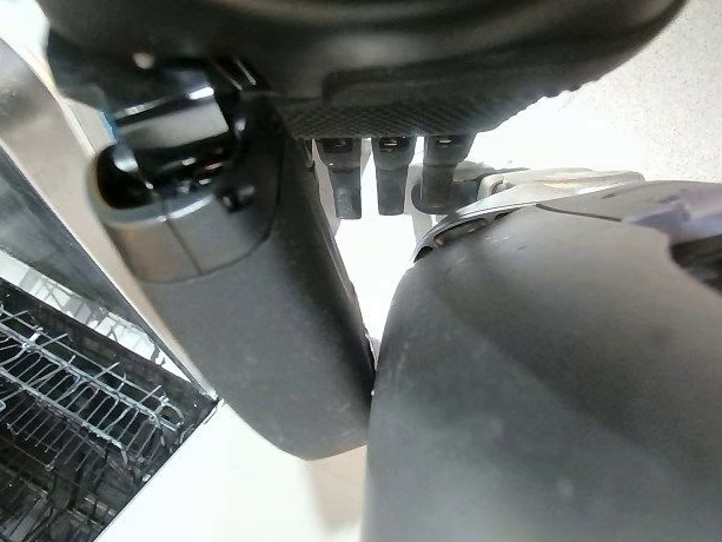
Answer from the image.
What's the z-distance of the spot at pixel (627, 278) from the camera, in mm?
65 mm
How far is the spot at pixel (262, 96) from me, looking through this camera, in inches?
2.0 in
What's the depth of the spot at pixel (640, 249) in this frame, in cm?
7.1 cm
